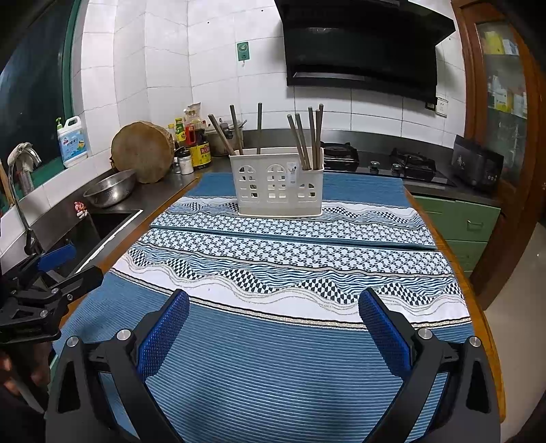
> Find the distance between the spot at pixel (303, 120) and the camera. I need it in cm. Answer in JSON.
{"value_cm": 110}
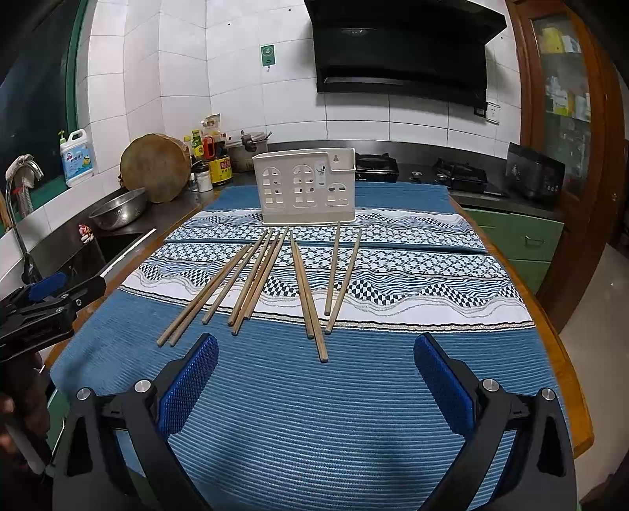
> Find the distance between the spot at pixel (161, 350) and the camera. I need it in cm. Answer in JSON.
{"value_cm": 24}
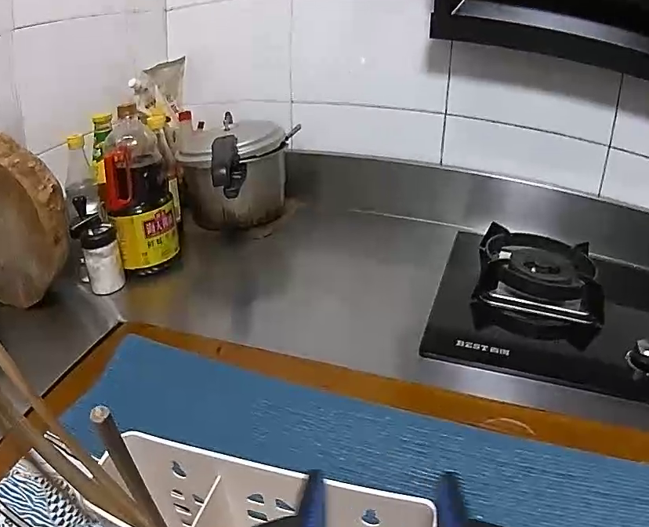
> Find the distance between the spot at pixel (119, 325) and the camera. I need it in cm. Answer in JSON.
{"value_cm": 68}
